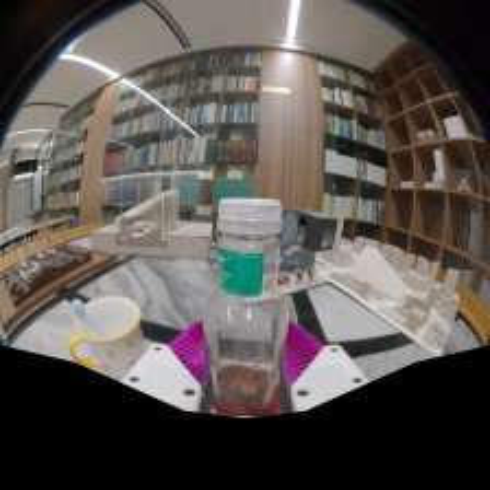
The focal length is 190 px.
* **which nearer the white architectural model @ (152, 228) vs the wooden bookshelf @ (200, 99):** The white architectural model.
